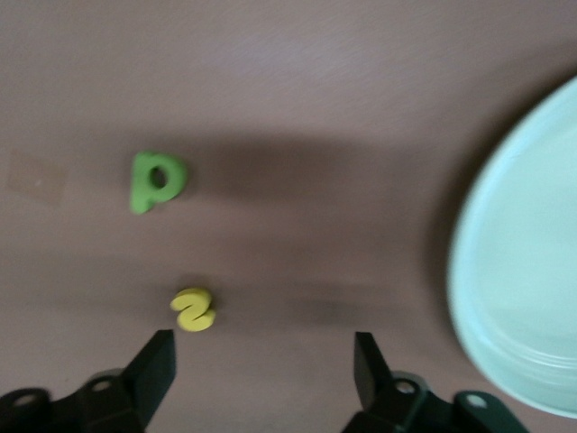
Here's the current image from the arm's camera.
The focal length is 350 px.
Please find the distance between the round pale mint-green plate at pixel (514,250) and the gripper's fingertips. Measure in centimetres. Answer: 14.1 cm
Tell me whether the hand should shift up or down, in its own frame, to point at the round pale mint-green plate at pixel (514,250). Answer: up
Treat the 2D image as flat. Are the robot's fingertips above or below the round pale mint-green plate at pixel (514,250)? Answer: below
